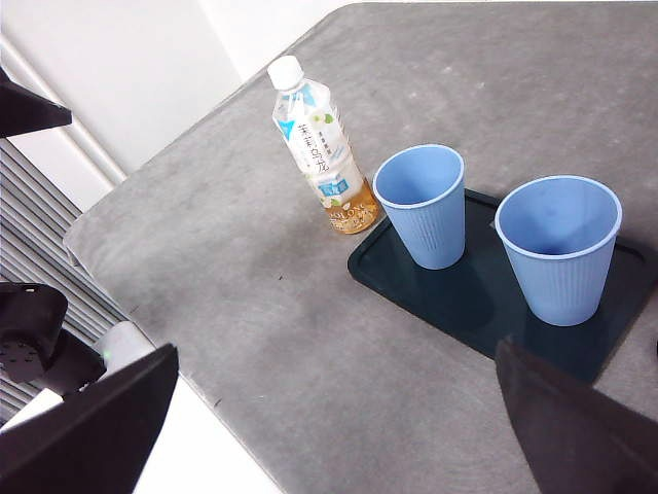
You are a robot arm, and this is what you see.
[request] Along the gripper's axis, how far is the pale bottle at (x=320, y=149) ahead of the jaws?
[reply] 355 mm
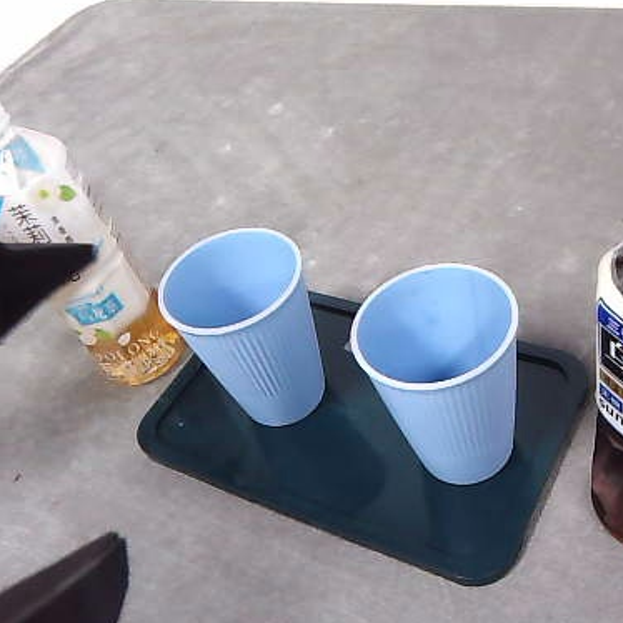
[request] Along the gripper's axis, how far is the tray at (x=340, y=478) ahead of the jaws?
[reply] 288 mm
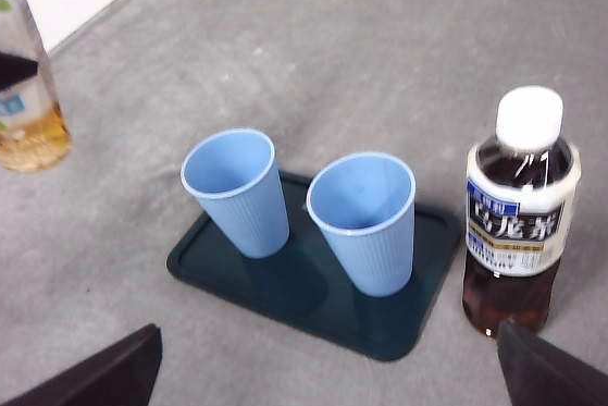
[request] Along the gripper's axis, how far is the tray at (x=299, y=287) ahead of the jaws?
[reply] 291 mm
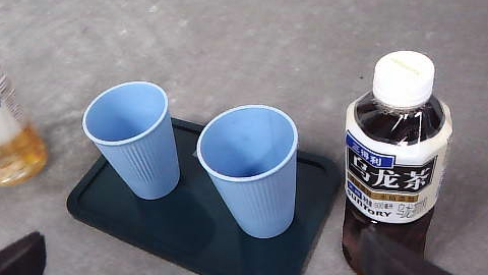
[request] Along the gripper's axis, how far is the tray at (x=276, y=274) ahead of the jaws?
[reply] 225 mm
